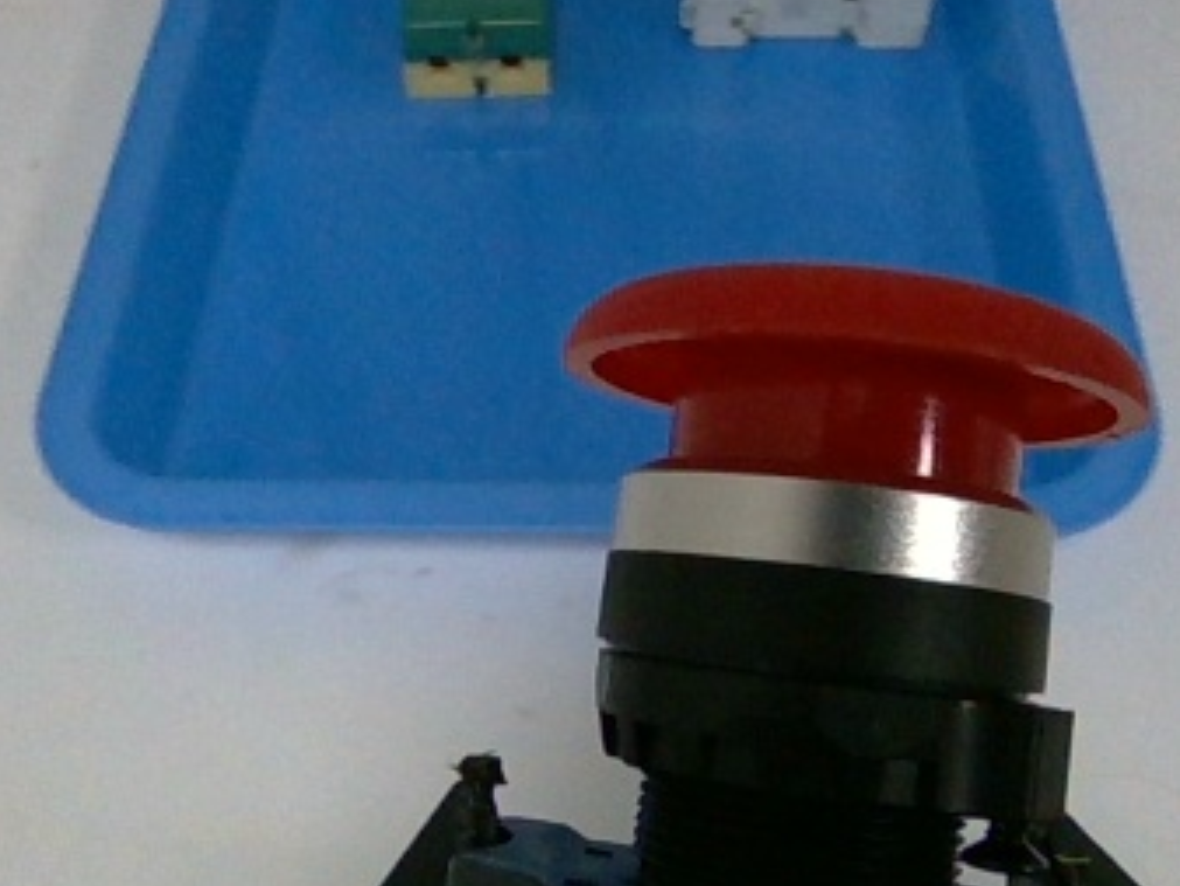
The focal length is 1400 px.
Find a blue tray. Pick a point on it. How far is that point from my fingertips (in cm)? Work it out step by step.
Where the fingertips would meet: pixel (734, 793), depth ≈ 10.2 cm
Blue tray: pixel (250, 337), depth ≈ 37.2 cm
Forward = object depth − fingertip depth = 37.2 − 10.2 = 27.0 cm
Right of the fingertips ≈ -10.5 cm
Down from the fingertips ≈ -6.4 cm
Distance = √(forward² + right² + down²) = √(27.0² + (-10.5)² + (-6.4)²) = 29.7 cm
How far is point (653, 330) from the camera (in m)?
0.08
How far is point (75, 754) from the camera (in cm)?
30.4
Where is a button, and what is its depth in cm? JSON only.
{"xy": [842, 513], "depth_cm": 7.9}
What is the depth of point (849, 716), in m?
0.08
